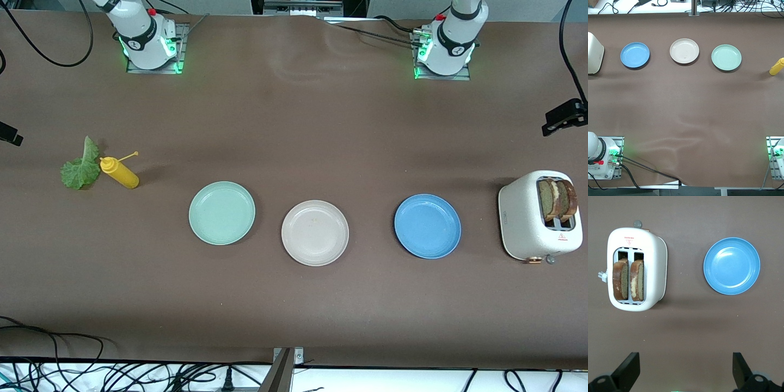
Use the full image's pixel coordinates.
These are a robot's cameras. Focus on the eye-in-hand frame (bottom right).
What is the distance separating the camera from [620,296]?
0.412 meters

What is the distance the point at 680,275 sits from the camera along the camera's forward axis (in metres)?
0.578

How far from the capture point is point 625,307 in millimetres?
444

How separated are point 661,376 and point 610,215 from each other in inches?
25.13

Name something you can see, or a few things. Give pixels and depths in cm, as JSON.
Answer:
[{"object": "blue plate", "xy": [731, 266], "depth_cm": 55.3}, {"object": "toaster", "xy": [656, 269], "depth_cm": 43.3}]

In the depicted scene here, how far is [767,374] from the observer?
2.093 feet

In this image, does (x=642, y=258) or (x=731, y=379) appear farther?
(x=731, y=379)

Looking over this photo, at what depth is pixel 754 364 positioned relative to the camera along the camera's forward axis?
632 mm

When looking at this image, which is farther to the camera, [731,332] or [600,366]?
[600,366]

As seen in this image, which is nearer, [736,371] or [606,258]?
[736,371]

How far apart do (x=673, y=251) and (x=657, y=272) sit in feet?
0.523

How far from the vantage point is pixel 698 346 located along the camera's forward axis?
2.063 ft

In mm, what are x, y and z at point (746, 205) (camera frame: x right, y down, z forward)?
(204, -300, 522)

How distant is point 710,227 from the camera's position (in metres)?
0.542

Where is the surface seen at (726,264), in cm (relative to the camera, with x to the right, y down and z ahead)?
(14.3, -10.5, 55.3)

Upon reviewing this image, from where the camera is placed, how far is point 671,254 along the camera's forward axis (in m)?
0.566

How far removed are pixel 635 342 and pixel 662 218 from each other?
0.474 metres

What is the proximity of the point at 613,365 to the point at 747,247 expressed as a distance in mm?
694
